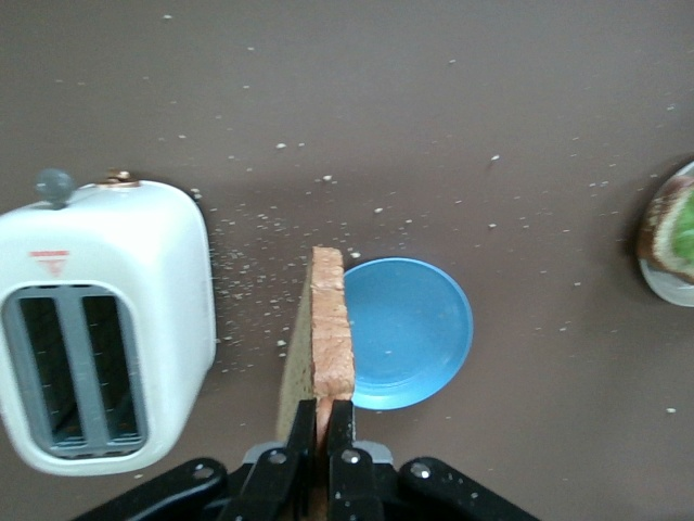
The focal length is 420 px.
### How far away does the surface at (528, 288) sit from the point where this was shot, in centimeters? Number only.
52.2

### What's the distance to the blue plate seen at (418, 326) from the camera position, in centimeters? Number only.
51.2

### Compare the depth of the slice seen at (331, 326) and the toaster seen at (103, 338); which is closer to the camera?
slice

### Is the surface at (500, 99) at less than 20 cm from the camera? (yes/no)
No.

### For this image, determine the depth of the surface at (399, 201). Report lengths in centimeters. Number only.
46.7

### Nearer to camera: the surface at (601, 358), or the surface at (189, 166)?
surface at (189, 166)

